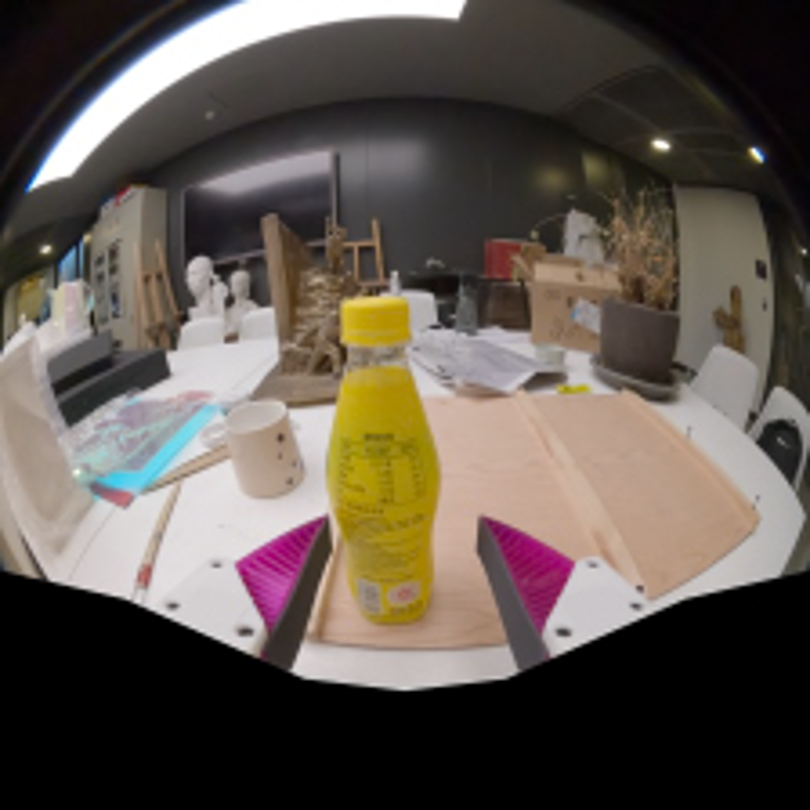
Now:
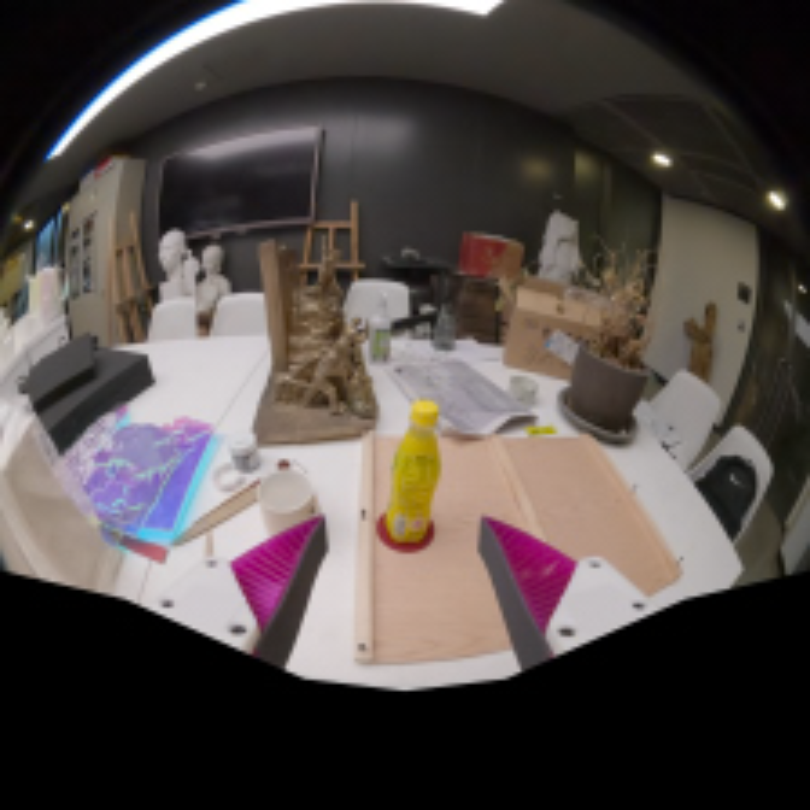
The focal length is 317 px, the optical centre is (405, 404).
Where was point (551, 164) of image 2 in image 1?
[561, 168]
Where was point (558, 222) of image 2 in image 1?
[576, 219]
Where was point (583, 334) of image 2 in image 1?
[607, 296]
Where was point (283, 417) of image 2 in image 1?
[285, 383]
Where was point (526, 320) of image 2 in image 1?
[547, 291]
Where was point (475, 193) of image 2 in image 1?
[492, 202]
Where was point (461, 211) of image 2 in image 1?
[480, 221]
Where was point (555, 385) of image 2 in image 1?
[586, 355]
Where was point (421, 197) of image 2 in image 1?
[439, 211]
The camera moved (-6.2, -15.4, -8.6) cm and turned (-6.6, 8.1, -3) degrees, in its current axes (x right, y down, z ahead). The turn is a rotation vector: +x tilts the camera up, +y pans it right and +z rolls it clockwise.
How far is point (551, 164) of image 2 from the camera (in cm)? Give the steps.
In image 1: (561, 168)
Lens distortion: too large to triangulate
Depth ≈ 203.2 cm
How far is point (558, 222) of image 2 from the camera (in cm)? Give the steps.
In image 1: (576, 219)
Lens distortion: too large to triangulate
Depth ≈ 194.8 cm
